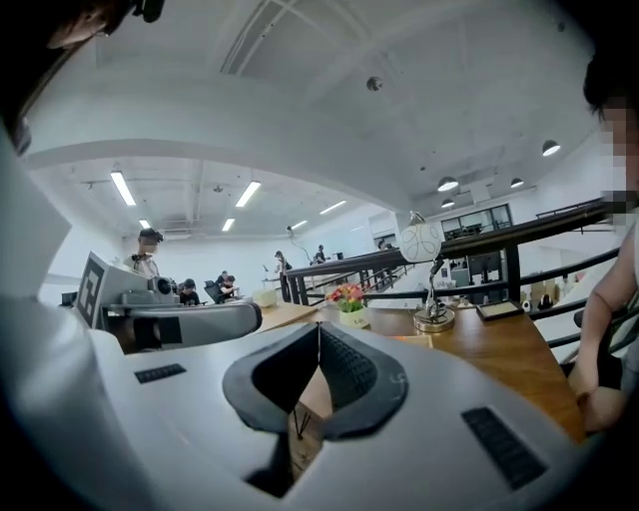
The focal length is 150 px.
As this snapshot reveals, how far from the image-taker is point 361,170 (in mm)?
2711

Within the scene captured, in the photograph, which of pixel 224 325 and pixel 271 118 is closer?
pixel 224 325

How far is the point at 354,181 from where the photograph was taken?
2543mm

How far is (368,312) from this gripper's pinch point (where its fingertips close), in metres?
0.696

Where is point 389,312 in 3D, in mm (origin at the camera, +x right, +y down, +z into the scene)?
(321, 288, 640)

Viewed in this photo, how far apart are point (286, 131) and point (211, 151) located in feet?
3.293

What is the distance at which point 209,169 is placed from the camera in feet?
9.049

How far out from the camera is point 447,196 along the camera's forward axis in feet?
14.602

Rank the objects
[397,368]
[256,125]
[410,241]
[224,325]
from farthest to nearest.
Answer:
1. [256,125]
2. [410,241]
3. [224,325]
4. [397,368]

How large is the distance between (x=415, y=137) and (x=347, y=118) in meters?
1.612

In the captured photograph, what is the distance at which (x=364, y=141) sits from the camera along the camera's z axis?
2.664 metres

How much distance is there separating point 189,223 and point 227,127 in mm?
5143

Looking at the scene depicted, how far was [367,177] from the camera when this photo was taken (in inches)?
112.46

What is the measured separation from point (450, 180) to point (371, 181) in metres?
1.896

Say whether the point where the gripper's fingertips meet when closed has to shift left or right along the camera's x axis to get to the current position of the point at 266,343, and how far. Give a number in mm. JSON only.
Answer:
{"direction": "left", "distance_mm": 22}

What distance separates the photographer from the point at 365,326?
56.5 centimetres

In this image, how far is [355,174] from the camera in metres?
2.570

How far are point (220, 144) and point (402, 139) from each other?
339.2 centimetres

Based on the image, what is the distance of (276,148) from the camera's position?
152.8cm

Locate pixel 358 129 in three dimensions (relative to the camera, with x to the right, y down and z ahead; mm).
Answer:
(721, -2321, 2367)

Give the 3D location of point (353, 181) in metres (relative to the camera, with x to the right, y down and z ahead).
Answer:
(0.587, -1.251, 2.518)

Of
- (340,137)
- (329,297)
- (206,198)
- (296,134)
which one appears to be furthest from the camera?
(206,198)

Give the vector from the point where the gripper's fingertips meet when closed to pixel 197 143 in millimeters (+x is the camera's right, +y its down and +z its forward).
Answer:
(-1074, -999, 819)

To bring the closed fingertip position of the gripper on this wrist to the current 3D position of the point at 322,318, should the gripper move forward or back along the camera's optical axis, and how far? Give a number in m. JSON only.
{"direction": "forward", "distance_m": 0.647}

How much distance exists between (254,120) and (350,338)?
2.121m

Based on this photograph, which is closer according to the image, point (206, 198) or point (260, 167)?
point (260, 167)

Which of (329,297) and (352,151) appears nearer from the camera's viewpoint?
(329,297)
